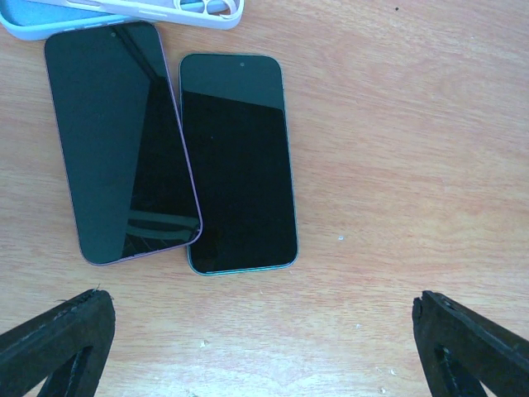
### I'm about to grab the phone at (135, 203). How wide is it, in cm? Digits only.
7.0

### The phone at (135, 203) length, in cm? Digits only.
14.4

